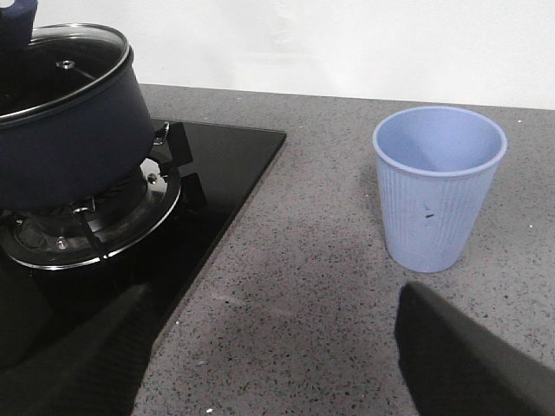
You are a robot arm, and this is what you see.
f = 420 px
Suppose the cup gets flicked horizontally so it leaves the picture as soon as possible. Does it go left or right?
right

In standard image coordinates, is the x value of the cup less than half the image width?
no

